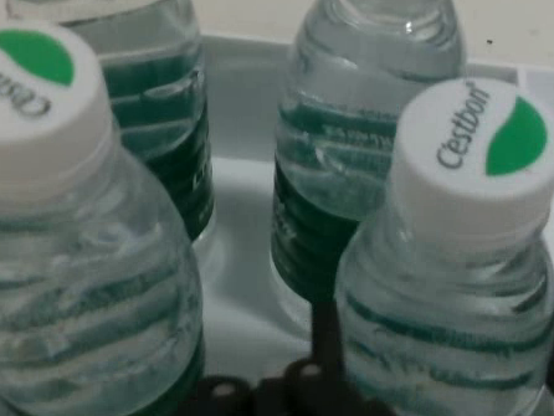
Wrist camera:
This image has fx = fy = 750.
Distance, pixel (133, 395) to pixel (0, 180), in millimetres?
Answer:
It's about 77 mm.
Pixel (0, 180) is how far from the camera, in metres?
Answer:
The depth is 0.141 m.
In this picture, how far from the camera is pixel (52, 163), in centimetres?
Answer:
Roughly 14.0 cm.
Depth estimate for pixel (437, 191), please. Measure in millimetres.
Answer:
It's roughly 139 mm from the lens.
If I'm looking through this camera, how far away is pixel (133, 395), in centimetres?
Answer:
19.5 cm.
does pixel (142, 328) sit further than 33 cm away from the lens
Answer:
Nope
